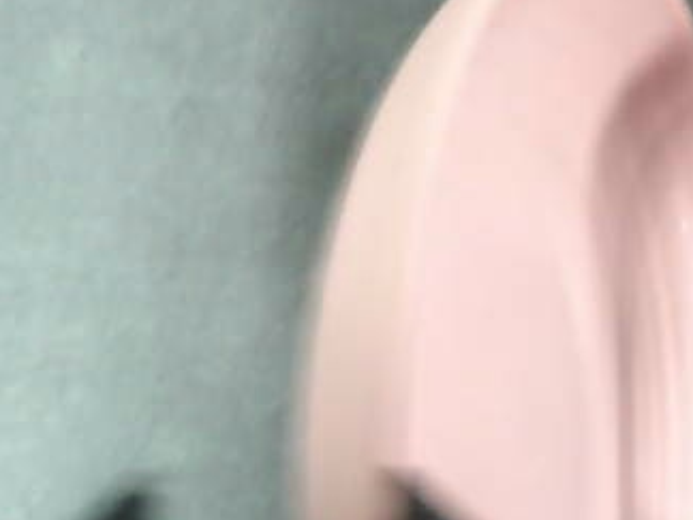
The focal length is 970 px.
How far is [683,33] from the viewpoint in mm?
245

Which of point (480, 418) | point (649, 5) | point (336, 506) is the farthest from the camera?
point (649, 5)

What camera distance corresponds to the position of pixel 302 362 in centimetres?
29.5

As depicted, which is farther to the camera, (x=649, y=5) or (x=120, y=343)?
(x=120, y=343)

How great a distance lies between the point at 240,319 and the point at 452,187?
0.521 ft

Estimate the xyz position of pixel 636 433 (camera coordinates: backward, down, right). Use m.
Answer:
(-0.241, 0.042, 0.069)

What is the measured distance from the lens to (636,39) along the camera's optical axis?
0.231m

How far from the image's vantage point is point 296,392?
11.52 inches

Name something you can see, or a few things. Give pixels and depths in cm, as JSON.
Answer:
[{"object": "pink plate", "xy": [576, 330], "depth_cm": 21.1}]

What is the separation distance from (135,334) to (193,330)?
0.061 feet

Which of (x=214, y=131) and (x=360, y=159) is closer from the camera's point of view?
(x=360, y=159)

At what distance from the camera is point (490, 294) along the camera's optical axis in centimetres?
17.0

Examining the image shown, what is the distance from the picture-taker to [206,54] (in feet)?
1.026

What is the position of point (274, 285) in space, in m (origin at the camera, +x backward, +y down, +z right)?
(-0.299, 0.008, -0.022)

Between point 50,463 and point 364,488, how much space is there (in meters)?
0.203

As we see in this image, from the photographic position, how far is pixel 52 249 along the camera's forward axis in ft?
1.000

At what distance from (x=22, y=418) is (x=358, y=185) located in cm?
20.2

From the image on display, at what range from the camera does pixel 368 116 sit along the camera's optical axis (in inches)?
12.05
